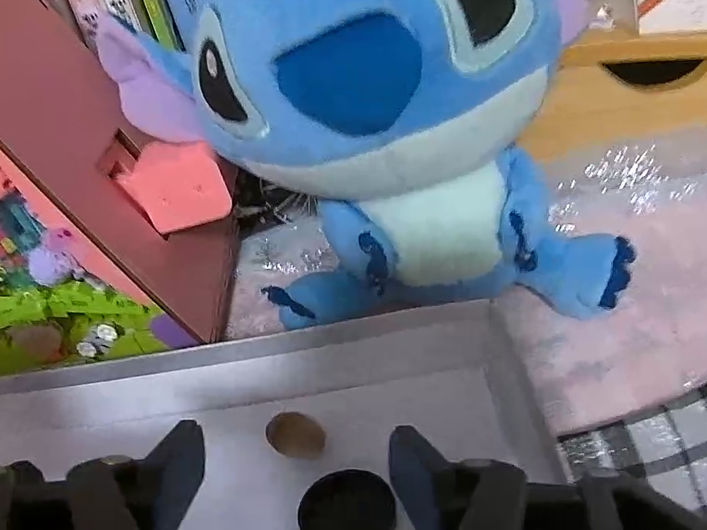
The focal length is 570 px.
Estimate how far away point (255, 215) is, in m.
0.333
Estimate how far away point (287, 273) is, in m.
0.292
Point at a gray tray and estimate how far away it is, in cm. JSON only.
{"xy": [512, 376], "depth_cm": 18.8}
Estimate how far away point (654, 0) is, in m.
0.241
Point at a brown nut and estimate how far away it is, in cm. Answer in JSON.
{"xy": [295, 434], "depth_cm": 20.5}
